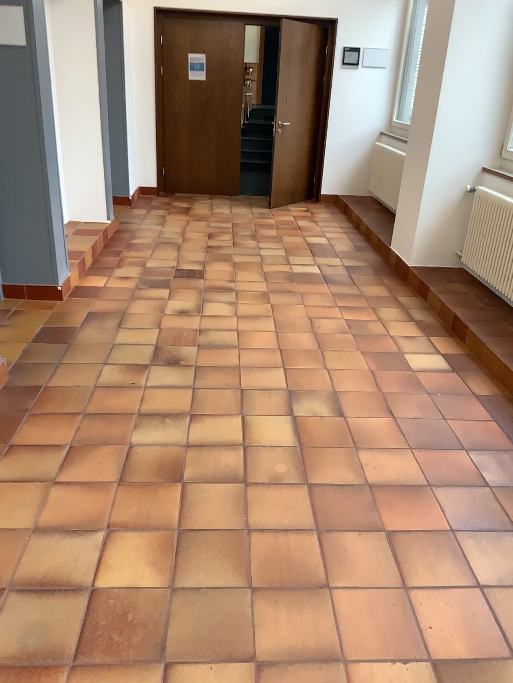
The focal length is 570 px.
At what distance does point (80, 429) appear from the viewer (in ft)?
8.34

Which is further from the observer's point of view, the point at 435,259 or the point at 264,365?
the point at 435,259

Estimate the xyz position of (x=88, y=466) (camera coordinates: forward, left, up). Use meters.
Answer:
(2.30, 0.68, -0.54)

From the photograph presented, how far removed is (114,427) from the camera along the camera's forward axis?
2570 mm

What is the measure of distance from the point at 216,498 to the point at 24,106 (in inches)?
108

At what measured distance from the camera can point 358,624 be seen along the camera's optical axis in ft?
5.57

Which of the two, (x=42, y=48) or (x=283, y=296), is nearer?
(x=42, y=48)

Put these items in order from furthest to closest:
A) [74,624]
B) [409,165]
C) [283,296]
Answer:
[409,165] > [283,296] > [74,624]

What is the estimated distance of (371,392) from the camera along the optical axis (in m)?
3.01

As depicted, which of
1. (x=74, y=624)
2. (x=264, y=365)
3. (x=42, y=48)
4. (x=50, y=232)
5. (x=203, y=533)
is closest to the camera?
(x=74, y=624)

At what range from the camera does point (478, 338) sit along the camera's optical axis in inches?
138

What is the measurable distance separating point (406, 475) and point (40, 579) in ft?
4.74

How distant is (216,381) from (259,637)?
153 cm

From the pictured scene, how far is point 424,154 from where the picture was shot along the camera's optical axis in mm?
4414

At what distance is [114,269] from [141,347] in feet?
4.83

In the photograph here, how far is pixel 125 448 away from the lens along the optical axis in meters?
2.43

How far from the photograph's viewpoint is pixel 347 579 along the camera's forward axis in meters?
1.85

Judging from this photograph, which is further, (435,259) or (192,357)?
(435,259)

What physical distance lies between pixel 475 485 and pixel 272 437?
0.87 m

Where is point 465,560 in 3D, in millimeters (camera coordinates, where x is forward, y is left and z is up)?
(1948, -717, -776)

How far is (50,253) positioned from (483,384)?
2.88m

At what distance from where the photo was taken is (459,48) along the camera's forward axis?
4082 millimetres

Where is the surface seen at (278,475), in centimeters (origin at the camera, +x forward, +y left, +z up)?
(232, -9, -58)
